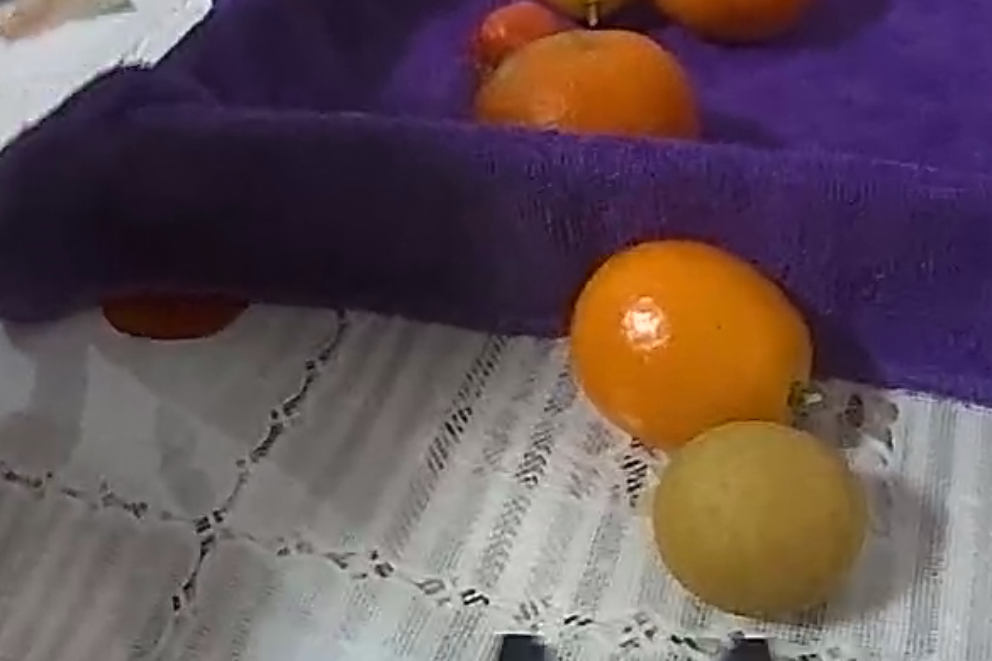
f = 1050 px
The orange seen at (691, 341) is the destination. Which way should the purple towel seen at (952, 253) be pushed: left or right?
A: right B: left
B

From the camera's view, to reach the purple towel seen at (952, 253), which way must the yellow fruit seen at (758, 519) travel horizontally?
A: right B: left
A

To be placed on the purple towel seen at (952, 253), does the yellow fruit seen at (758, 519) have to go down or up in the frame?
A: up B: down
A

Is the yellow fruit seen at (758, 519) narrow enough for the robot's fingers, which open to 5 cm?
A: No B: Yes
B

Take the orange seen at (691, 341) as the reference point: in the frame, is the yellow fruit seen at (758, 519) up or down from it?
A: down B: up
A

